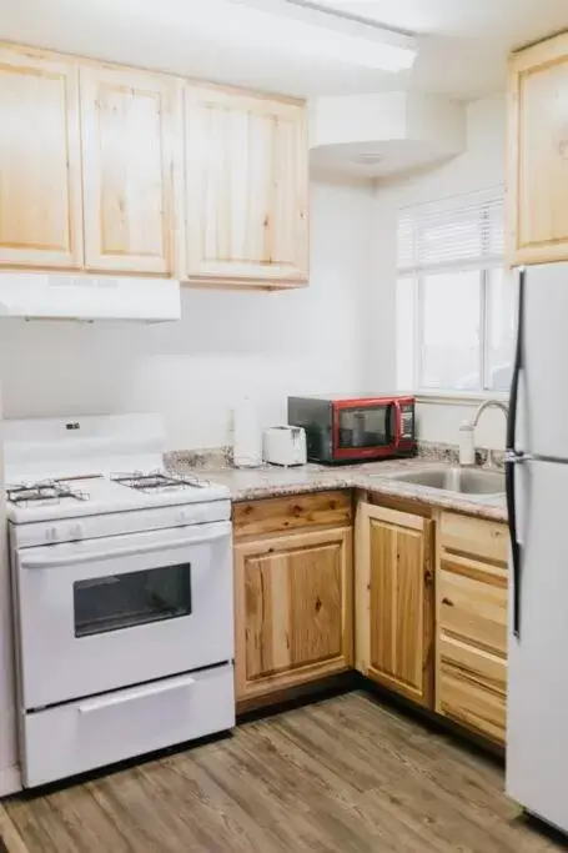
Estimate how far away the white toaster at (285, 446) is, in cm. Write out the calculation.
Edge pixels: (263, 446), (306, 446)
Real size ≈ 18.9 cm
Size in the image = 306 − 263 = 43 px
Focal length ≈ 800 px
Distance from the camera = focal length × real size / size in the image = 800 × 18.9 / 43 = 351.6 cm
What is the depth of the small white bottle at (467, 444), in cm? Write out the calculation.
Edge pixels: (467, 423), (466, 465)
Real size ≈ 18.0 cm
Size in the image = √((467 − 466)² + (465 − 423)²) = 42 px
Distance from the camera = focal length × real size / size in the image = 800 × 18.0 / 42 = 342.9 cm
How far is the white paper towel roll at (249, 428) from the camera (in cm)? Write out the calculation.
Edge pixels: (245, 397), (247, 467)
Real size ≈ 30.8 cm
Size in the image = √((247 − 245)² + (467 − 397)²) = 70 px
Distance from the camera = focal length × real size / size in the image = 800 × 30.8 / 70 = 352.0 cm
